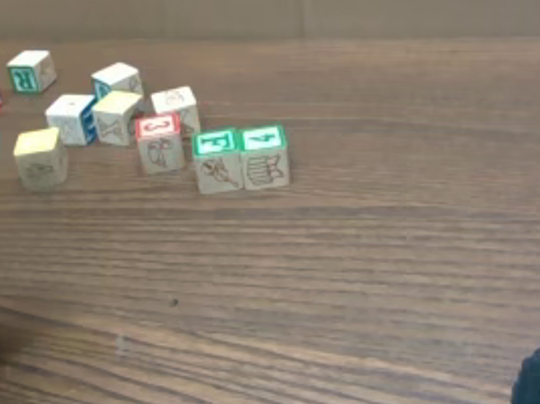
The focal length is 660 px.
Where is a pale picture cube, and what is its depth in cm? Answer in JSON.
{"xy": [160, 144], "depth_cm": 45.7}
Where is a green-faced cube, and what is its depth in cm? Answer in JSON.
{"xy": [219, 164], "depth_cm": 42.6}
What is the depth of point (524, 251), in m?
0.349
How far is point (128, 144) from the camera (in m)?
0.504
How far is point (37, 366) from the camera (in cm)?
33.0
